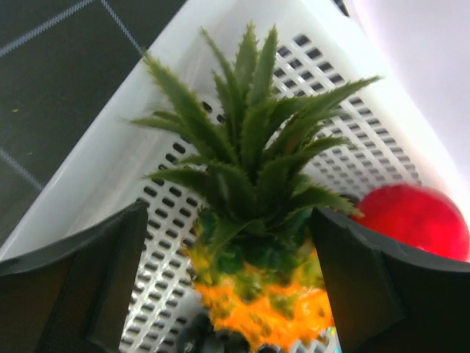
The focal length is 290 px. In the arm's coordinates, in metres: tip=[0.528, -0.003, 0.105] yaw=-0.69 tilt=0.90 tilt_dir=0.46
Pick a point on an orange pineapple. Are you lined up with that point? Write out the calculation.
Orange pineapple: pixel (264, 312)
Spot straight below the gripper: (229, 213)
Gap right in the image ≈ 0.007 m
Gap up in the image ≈ -0.045 m
Image right, in the arm's axes = (cos(yaw), sin(yaw)) = (cos(-0.69), sin(-0.69)) = (0.771, -0.637)
Image up, in the arm's axes = (-sin(yaw), cos(yaw)) = (0.637, 0.771)
Move = gap right × image right + gap up × image up = 0.007 × (0.771, -0.637) + (-0.045) × (0.637, 0.771) = (-0.023, -0.039) m
New position = tip + move = (0.528, -0.003) + (-0.023, -0.039) = (0.505, -0.042) m
Distance to move = √((-0.023)² + (-0.039)²) = 0.045 m
Lined up (within 0.02 m)? 0.045 ≥ 0.02, so no
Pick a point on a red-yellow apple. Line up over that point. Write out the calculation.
Red-yellow apple: pixel (415, 221)
Spot straight below the gripper: (229, 213)
Gap right in the image ≈ 0.120 m
Gap up in the image ≈ -0.013 m
Image right, in the arm's axes = (cos(yaw), sin(yaw)) = (cos(-0.69), sin(-0.69)) = (0.771, -0.637)
Image up, in the arm's axes = (-sin(yaw), cos(yaw)) = (0.637, 0.771)
Move = gap right × image right + gap up × image up = 0.120 × (0.771, -0.637) + (-0.013) × (0.637, 0.771) = (0.084, -0.086) m
New position = tip + move = (0.528, -0.003) + (0.084, -0.086) = (0.612, -0.089) m
Distance to move = √(0.084² + (-0.086)²) = 0.120 m
Lined up already (within 0.02 m)? 0.120 ≥ 0.02, so no
